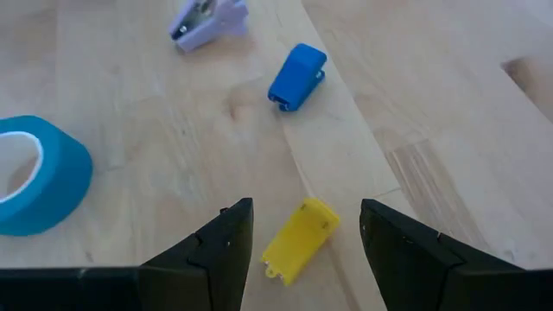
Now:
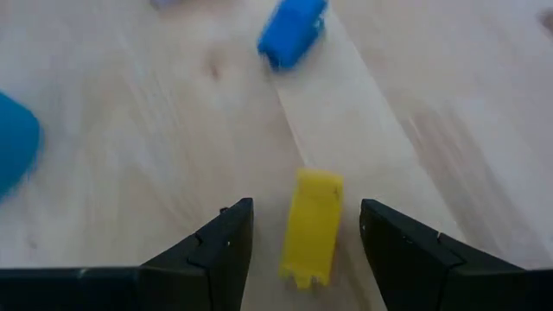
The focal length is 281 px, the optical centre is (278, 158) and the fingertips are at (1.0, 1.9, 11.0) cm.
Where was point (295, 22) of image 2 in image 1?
[300, 72]
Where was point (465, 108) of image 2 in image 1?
[439, 142]
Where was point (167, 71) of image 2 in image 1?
[193, 112]
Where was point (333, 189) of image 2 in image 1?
[324, 223]
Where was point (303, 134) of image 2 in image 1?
[306, 168]
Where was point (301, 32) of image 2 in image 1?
[305, 81]
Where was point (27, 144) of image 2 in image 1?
[82, 176]
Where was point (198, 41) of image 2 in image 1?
[219, 86]
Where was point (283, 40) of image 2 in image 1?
[290, 87]
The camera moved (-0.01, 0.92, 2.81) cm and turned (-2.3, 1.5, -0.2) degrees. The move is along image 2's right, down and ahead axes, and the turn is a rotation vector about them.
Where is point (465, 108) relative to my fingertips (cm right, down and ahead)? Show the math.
In image 1: (439, 142)
Lens distortion: small
Without the rotation = (439, 142) rotated by (2.3, -1.5, 0.2) degrees = (430, 132)
Parallax in x = 430 - 465 = -35 px
Pixels from centre = 430 - 278 = 152 px
Depth = (focal length * move right - pixels from centre * move ahead) / parallax = (281 * (-0.01) - 152 * 2.81) / (-35) = (-2.81 - 427.12) / (-35) = -429.93 / (-35) = 12.3 cm
Right of the camera = (x - centre x) * depth / focal length = (465 - 278) * 12.3 / 281 = 8.2 cm
Down from the camera = (y - centre y) * depth / focal length = (108 - 158) * 12.3 / 281 = -2.2 cm
From the fingertips = (right, down, depth) - fingertips = (8.2, -2.2, 12.3) - (1.0, 1.9, 11.0) = (7.2, -4.1, 1.3) cm
Between the fingers? no
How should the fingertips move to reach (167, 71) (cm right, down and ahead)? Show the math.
In image 1: (193, 112)
Lens distortion: small
Without the rotation = (193, 112) rotated by (2.3, -1.5, 0.2) degrees = (184, 100)
Parallax in y = 100 - 71 = 29 px
Pixels from centre = 100 - 158 = -58 px
Depth = (focal length * move down - pixels from centre * move ahead) / parallax = (281 * 0.92 - (-58) * 2.81) / 29 = (258.52 - (-162.98)) / 29 = 421.5 / 29 = 14.5 cm
Right of the camera = (x - centre x) * depth / focal length = (167 - 278) * 14.5 / 281 = -5.7 cm
Down from the camera = (y - centre y) * depth / focal length = (71 - 158) * 14.5 / 281 = -4.5 cm
From the fingertips = (right, down, depth) - fingertips = (-5.7, -4.5, 14.5) - (1.0, 1.9, 11.0) = (-6.7, -6.4, 3.5) cm
Between the fingers? no
